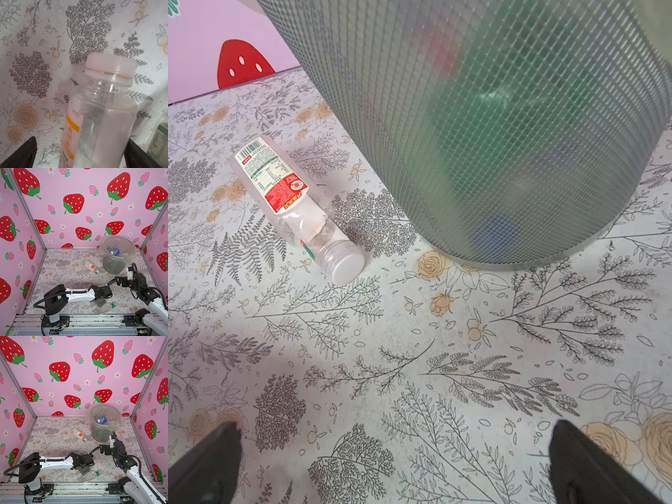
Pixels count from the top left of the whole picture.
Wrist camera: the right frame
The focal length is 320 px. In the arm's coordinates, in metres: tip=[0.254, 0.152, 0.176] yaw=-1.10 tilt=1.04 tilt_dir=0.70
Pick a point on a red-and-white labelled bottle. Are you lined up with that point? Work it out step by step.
Red-and-white labelled bottle: at (285, 194)
Going straight down, the gripper lands at: (475, 450)
Offset right in the image ≈ -0.156 m
Offset up in the image ≈ 0.218 m
Image right, in the arm's axes = (cos(yaw), sin(yaw)) = (cos(-1.10), sin(-1.10)) = (0.454, -0.891)
Image up, in the arm's axes = (-sin(yaw), cos(yaw)) = (0.891, 0.454)
Move = offset right * image right + offset up * image up = -0.156 * (0.454, -0.891) + 0.218 * (0.891, 0.454) = (0.123, 0.238) m
Target = tip + move = (0.254, 0.152) + (0.123, 0.238) = (0.377, 0.390) m
Length of the move = sqrt(0.123^2 + 0.238^2) = 0.268 m
Lined up (within 0.02 m)? 0.268 >= 0.02, so no
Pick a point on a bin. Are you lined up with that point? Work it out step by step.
Bin: at (487, 129)
Going straight down, the gripper lands at: (475, 450)
Offset right in the image ≈ 0.045 m
Offset up in the image ≈ 0.119 m
Image right, in the arm's axes = (cos(yaw), sin(yaw)) = (cos(-1.10), sin(-1.10)) = (0.454, -0.891)
Image up, in the arm's axes = (-sin(yaw), cos(yaw)) = (0.891, 0.454)
Move = offset right * image right + offset up * image up = 0.045 * (0.454, -0.891) + 0.119 * (0.891, 0.454) = (0.126, 0.014) m
Target = tip + move = (0.254, 0.152) + (0.126, 0.014) = (0.380, 0.166) m
Length of the move = sqrt(0.126^2 + 0.014^2) = 0.127 m
Lined up (within 0.02 m)? 0.127 >= 0.02, so no
